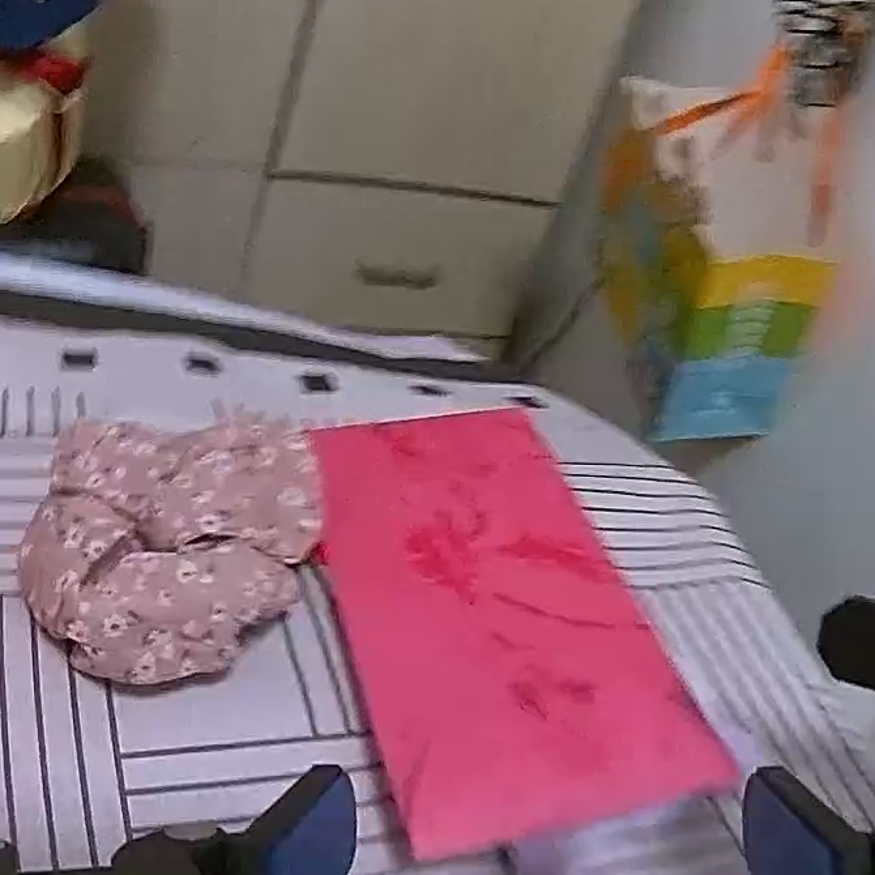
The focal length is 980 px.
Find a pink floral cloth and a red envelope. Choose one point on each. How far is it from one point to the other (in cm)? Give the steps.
Pink floral cloth: pixel (165, 545), depth ≈ 24.7 cm
Red envelope: pixel (528, 703), depth ≈ 26.2 cm
Gap across the image ≈ 10.6 cm
Depth gap = 26.2 − 24.7 = 1.5 cm
Straight-line distance = √(gap across the image² + depth gap²) = √(10.6² + 1.5²) = 10.7 cm
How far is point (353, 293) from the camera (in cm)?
108.3
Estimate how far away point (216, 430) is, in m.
0.29
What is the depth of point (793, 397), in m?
0.77
